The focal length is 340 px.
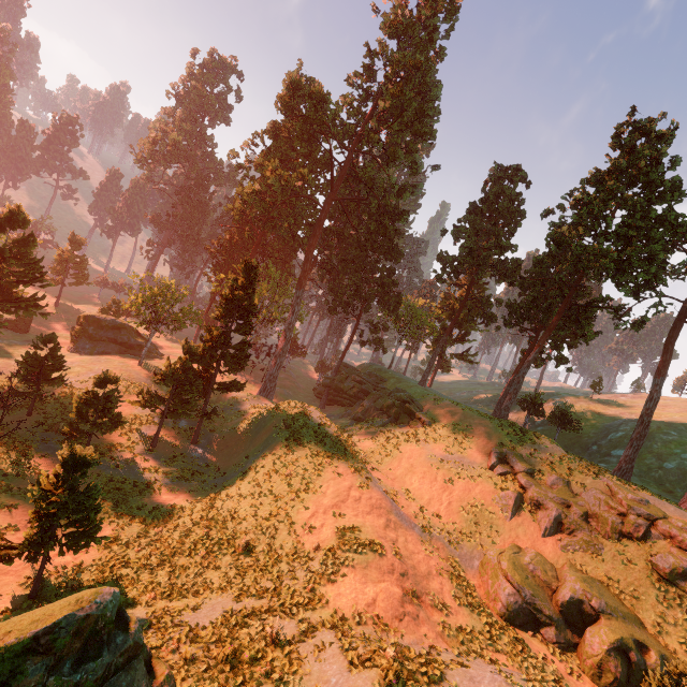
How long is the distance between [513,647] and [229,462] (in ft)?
70.6

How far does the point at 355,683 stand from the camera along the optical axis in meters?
10.2

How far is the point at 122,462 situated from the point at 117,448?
173cm

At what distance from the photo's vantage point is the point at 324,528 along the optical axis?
18.2 metres

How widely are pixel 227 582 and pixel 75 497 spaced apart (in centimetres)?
714

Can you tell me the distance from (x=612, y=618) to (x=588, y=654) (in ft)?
7.10

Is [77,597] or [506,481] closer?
[77,597]

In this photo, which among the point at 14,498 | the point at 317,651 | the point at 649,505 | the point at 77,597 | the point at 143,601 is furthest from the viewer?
the point at 649,505

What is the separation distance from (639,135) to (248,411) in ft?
144

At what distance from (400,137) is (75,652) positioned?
50364mm

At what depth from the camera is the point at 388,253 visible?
152ft

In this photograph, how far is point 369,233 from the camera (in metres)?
45.5

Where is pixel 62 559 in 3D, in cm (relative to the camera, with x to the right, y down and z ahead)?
(-1251, 964, 1531)

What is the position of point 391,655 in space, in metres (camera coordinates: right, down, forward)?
(1.53, 9.99, 11.01)

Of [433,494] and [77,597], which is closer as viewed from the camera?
[77,597]

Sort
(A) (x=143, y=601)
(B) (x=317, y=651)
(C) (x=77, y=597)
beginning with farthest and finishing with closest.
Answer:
(A) (x=143, y=601)
(B) (x=317, y=651)
(C) (x=77, y=597)

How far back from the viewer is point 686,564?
17.4 metres

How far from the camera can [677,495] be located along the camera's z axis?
2977cm

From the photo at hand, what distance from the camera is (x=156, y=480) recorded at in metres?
23.1

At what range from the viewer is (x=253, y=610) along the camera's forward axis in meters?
13.5

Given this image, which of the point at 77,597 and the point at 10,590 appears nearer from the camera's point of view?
the point at 77,597

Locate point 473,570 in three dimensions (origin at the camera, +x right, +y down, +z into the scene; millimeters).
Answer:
(7748, 13487, 20406)

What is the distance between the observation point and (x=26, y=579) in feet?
45.7
